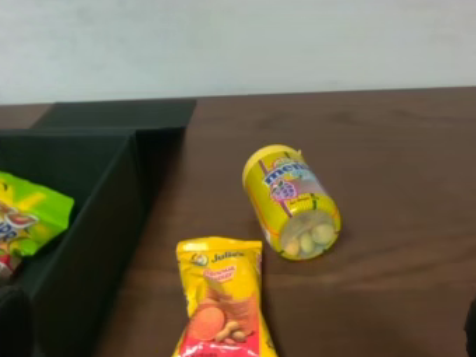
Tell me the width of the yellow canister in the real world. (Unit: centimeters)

Approximately 5.2 cm.

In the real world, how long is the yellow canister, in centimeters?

Approximately 9.5 cm.

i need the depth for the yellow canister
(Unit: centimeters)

Approximately 31.1 cm.

